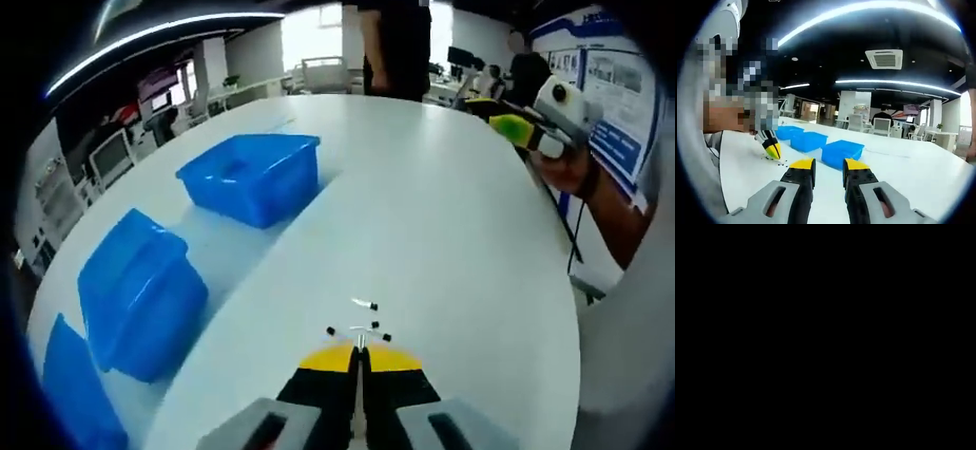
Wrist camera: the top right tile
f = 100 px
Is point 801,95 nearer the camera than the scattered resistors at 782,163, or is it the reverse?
Pretty sure it's the scattered resistors at 782,163.
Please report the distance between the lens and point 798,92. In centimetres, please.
488.0 cm, roughly.
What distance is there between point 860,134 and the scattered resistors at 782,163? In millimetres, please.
My estimate is 853 mm.
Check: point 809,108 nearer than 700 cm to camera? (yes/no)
Yes.
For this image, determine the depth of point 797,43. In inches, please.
Roughly 82.0 in.
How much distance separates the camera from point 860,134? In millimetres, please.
959 mm, roughly.
